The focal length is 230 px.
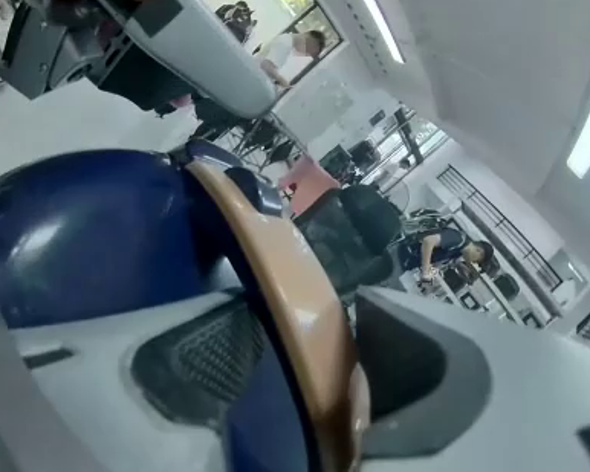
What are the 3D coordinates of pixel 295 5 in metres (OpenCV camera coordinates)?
(-0.068, -3.691, 2.567)

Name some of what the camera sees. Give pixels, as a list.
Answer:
- tan handle (274,248)

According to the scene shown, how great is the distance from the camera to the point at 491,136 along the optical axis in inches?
87.56

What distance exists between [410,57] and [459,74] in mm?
845

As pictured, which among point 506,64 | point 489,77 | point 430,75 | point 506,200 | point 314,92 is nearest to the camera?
point 506,64

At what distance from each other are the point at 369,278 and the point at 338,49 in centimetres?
404.1

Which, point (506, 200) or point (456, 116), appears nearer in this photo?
point (456, 116)

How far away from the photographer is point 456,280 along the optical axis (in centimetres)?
238.8

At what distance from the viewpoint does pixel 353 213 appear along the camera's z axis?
101.1 centimetres

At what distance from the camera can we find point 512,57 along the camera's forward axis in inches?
40.41

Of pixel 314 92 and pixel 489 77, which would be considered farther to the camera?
pixel 314 92

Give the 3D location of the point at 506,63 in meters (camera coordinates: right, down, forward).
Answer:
(1.836, -1.367, 1.136)

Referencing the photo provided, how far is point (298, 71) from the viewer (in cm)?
341.2

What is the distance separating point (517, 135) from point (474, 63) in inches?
38.07

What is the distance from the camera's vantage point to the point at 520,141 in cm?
174.8

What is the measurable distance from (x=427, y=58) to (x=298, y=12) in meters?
2.340

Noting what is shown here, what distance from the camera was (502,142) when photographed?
6.882 ft

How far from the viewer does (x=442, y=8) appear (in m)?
1.193
